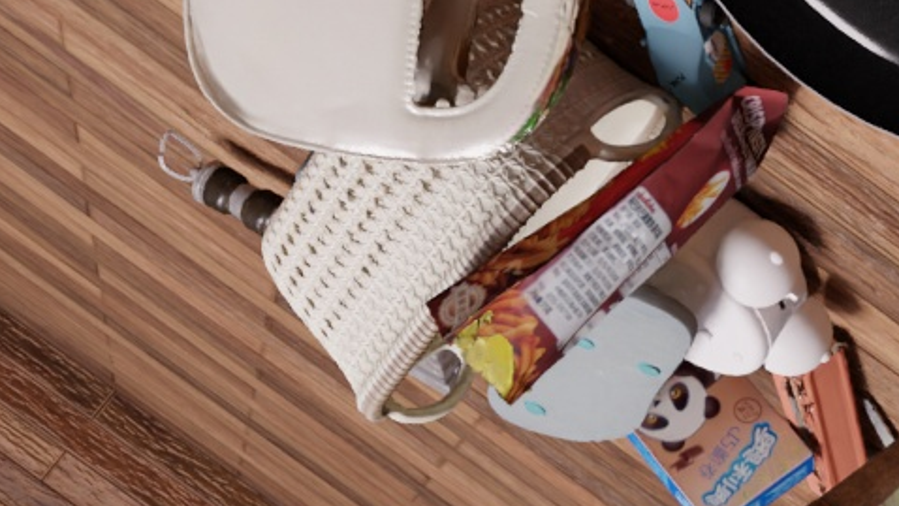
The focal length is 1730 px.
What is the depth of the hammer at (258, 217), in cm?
144.6
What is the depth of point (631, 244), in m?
0.842
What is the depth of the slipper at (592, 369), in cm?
109.9
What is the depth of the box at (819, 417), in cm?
116.3
